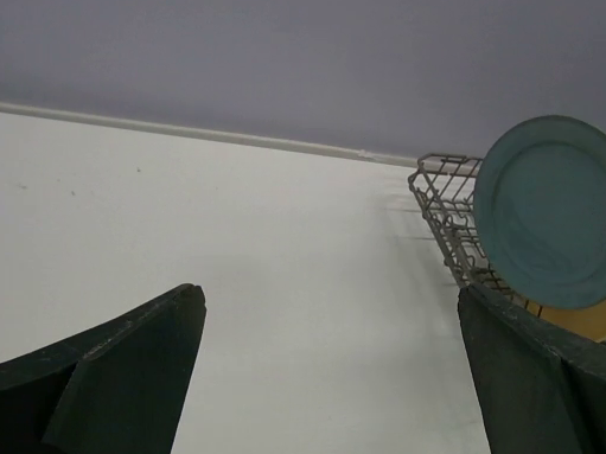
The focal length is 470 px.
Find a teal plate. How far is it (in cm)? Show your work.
Position in the image: (553, 179)
Opposite edges: (547, 116), (567, 308)
Apparent size = sqrt((567 - 547)^2 + (308 - 116)^2) = 193 px
Physical size ≈ 21.0 cm
Distance from the camera = focal length * physical size / apparent size = 470 * 21.0 / 193 = 51.1 cm
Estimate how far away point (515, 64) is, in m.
0.744
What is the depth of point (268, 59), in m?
0.653
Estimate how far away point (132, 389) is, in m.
0.102
